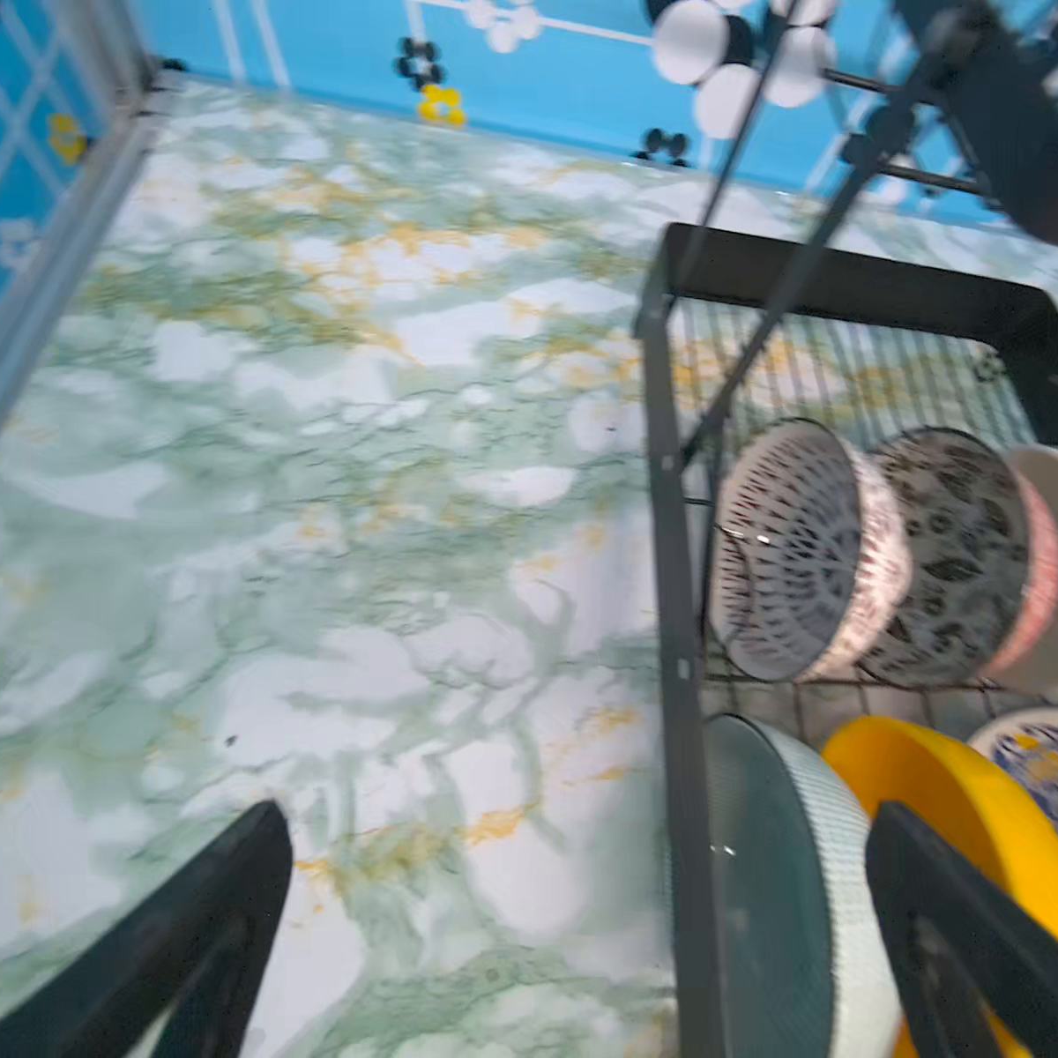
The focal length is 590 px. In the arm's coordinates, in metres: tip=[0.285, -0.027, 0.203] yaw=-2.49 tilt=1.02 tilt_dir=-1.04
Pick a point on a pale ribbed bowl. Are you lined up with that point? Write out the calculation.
Pale ribbed bowl: at (793, 871)
Spot straight below the gripper: (482, 863)
Offset right in the image: about 0.097 m
Offset up in the image: about -0.003 m
Image right, in the arm's axes = (cos(yaw), sin(yaw)) = (cos(-2.49), sin(-2.49)) = (-0.795, -0.606)
Image up, in the arm's axes = (-sin(yaw), cos(yaw)) = (0.606, -0.795)
Move = offset right * image right + offset up * image up = 0.097 * (-0.795, -0.606) + (-0.003) * (0.606, -0.795) = (-0.079, -0.056) m
Goal = tip + move = (0.285, -0.027) + (-0.079, -0.056) = (0.206, -0.083) m
Length of the move = sqrt((-0.079)^2 + (-0.056)^2) = 0.097 m
Lined up (within 0.02 m)? 0.097 >= 0.02, so no
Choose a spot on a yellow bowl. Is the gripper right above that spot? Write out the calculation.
Yellow bowl: at (975, 806)
Spot straight below the gripper: (482, 863)
Offset right in the image: about 0.156 m
Offset up in the image: about 0.015 m
Image right, in the arm's axes = (cos(yaw), sin(yaw)) = (cos(-2.49), sin(-2.49)) = (-0.795, -0.606)
Image up, in the arm's axes = (-sin(yaw), cos(yaw)) = (0.606, -0.795)
Move = offset right * image right + offset up * image up = 0.156 * (-0.795, -0.606) + 0.015 * (0.606, -0.795) = (-0.115, -0.106) m
Goal = tip + move = (0.285, -0.027) + (-0.115, -0.106) = (0.170, -0.133) m
Length of the move = sqrt((-0.115)^2 + (-0.106)^2) = 0.156 m
Lined up (within 0.02 m)? 0.156 >= 0.02, so no
